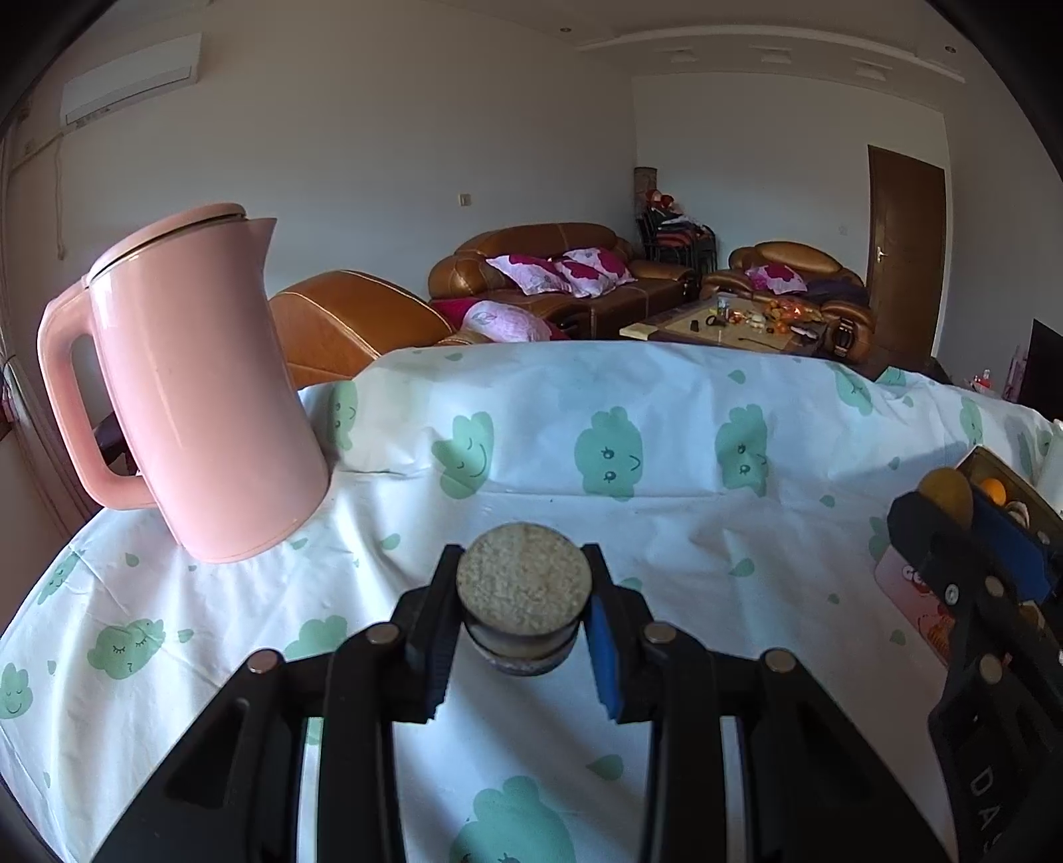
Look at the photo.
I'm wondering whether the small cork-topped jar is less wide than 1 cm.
no
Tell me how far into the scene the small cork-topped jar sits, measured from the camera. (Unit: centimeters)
9.5
